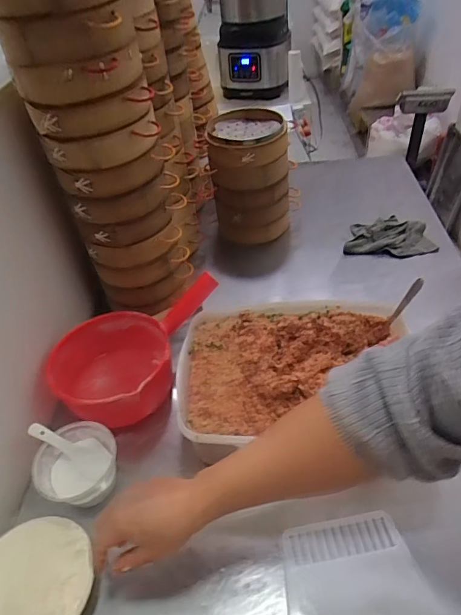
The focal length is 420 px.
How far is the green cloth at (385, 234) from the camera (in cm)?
99.4
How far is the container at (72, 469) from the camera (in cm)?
62.8
